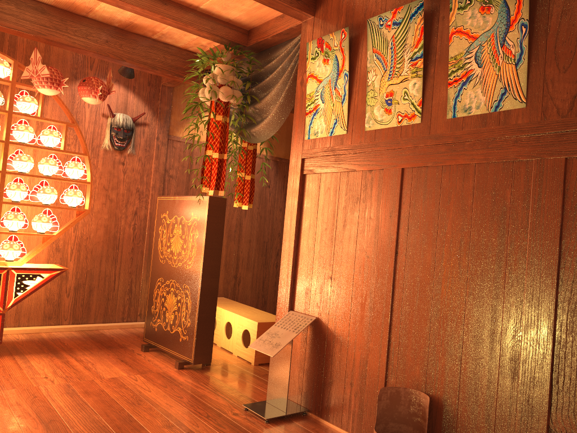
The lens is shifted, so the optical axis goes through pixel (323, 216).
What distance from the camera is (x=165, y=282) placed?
3895 mm

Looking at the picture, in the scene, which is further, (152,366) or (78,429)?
(152,366)

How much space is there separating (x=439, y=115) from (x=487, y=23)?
1.43ft

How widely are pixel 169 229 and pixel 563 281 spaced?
295cm

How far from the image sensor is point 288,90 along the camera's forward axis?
3.39m

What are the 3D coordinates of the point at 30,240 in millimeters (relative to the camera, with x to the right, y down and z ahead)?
(-2524, 206, 4288)

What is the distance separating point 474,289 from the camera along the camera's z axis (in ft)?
7.02

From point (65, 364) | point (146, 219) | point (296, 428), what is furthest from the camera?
point (146, 219)

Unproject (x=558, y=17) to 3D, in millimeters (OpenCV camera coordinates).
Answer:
(915, -777, 1942)

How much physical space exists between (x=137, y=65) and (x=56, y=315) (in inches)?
91.0

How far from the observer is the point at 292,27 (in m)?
3.33

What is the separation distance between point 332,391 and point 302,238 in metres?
0.91

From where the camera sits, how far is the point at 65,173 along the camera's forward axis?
4.01m

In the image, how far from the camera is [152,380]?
3.26m

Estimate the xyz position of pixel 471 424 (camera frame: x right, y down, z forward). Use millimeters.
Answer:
(623, 871, 2089)

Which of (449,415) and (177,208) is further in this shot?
(177,208)

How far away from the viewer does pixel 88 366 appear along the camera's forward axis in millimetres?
3429

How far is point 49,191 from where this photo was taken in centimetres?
381

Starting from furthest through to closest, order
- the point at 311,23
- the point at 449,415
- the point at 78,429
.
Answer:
the point at 311,23
the point at 78,429
the point at 449,415

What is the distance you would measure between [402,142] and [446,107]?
11.4 inches

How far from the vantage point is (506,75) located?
6.81 feet

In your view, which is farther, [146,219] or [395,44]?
[146,219]

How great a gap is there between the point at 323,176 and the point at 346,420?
1.37 m
